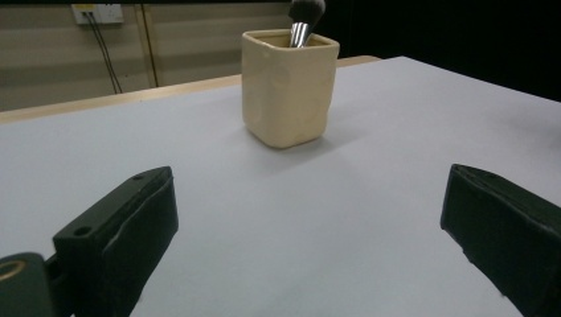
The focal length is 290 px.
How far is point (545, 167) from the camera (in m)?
0.323
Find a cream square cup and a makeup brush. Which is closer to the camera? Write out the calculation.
Cream square cup: at (287, 73), depth ≈ 26.2 cm
Makeup brush: at (308, 16), depth ≈ 30.3 cm
Compare the depths: 26.2 < 30.3
Answer: cream square cup
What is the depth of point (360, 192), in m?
0.267
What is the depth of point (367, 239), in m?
0.221
